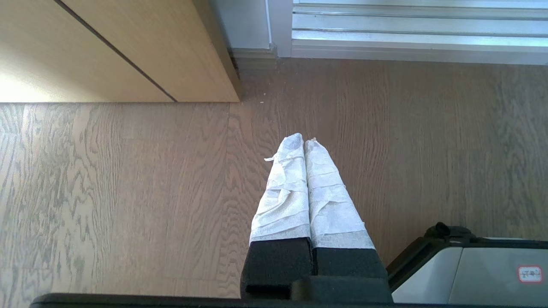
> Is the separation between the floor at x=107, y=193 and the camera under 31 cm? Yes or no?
No.
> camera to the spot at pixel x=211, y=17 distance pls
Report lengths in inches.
Approximately 16.0 in.
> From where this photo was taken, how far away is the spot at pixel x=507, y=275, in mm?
Looks like 397 mm.
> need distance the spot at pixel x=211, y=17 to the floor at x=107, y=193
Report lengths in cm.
They're about 49.3 cm apart.
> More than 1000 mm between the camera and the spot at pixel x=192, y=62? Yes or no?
No.
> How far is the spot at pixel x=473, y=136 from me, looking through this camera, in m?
Estimated at 0.679 m.
